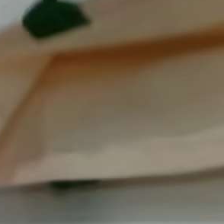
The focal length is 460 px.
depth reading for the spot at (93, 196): 34 cm
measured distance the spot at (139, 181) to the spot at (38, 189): 8 cm
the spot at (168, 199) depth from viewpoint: 34 cm
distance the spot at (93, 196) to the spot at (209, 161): 9 cm
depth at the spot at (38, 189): 35 cm
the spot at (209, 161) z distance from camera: 35 cm
